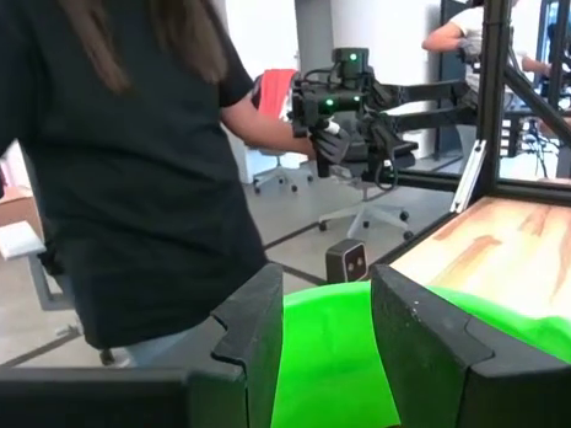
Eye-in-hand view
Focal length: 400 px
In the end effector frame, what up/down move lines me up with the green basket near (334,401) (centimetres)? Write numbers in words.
twelve centimetres down
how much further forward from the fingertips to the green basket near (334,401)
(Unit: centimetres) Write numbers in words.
eight centimetres
